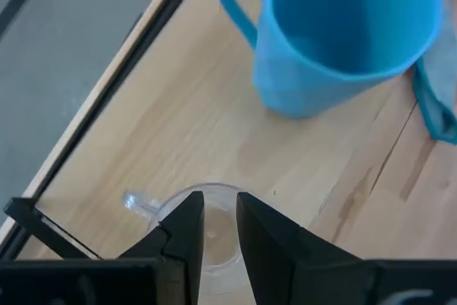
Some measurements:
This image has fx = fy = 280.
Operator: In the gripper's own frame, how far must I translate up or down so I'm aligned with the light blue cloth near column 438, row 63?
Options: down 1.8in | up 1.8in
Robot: up 1.8in
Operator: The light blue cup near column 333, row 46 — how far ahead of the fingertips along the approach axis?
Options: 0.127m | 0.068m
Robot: 0.127m
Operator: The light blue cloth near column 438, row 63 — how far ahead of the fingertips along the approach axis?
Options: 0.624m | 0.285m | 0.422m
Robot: 0.285m
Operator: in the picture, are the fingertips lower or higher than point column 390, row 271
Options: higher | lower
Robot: higher
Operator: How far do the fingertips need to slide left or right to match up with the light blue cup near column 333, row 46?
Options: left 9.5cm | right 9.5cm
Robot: right 9.5cm
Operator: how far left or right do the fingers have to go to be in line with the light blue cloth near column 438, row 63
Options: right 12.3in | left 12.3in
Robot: right 12.3in
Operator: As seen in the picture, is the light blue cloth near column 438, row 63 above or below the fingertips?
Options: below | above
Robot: above
